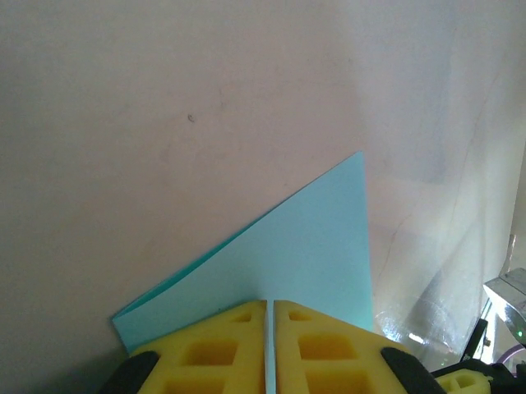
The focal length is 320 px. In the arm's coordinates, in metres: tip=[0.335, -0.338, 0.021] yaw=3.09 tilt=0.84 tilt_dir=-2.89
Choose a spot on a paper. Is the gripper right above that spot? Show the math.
Paper: pixel (304, 254)
Going straight down, the gripper lands at: (261, 312)
Gap right in the image ≈ 0.019 m
Gap up in the image ≈ 0.013 m
Image right, in the arm's axes = (cos(yaw), sin(yaw)) = (cos(3.09), sin(3.09)) = (-0.999, 0.052)
Image up, in the arm's axes = (-sin(yaw), cos(yaw)) = (-0.052, -0.999)
Move = gap right × image right + gap up × image up = 0.019 × (-0.999, 0.052) + 0.013 × (-0.052, -0.999) = (-0.020, -0.012) m
Target = tip + move = (0.335, -0.338) + (-0.020, -0.012) = (0.315, -0.350) m
Distance to move = √((-0.020)² + (-0.012)²) = 0.023 m
Lined up (within 0.02 m)? 0.023 ≥ 0.02, so no
